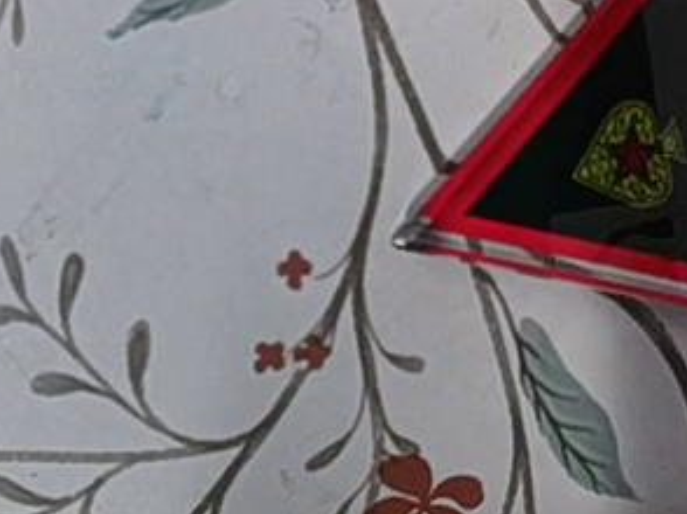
Estimate the distance between the camera and pixel x=552, y=384. (in mm) Return JSON.
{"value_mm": 94}

Tell me the distance from the camera to pixel x=15, y=188. (in mm) Return JSON.
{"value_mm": 86}

Depth estimate for pixel x=295, y=468, please. (in mm) Return JSON.
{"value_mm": 92}

